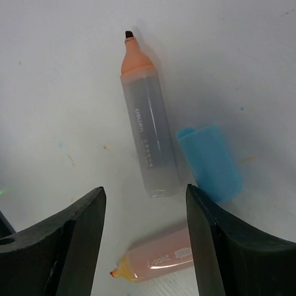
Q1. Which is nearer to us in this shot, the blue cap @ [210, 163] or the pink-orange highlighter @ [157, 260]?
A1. the blue cap

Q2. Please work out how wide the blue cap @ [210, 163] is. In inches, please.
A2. ~0.9 inches

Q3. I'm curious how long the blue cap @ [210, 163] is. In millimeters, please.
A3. ~41 millimeters

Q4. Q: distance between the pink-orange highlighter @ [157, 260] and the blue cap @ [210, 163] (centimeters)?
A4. ~7.8 centimeters

